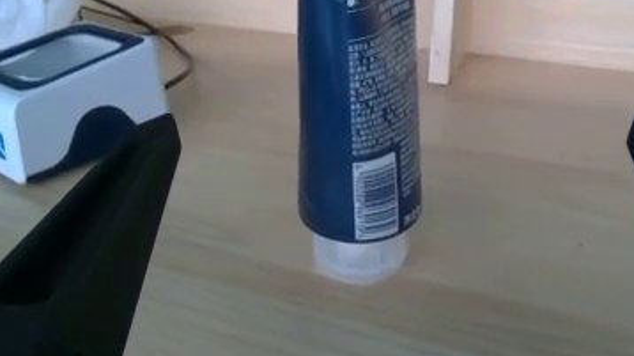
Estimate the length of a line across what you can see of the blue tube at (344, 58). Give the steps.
Physical size ≈ 4.7 cm
Opposite edges: (300, 59), (415, 58)
Apparent size = √((415 - 300)² + (59 - 58)²) = 115 px
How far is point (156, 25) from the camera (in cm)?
69.8
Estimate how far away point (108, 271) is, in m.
0.084
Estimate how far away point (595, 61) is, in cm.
51.5
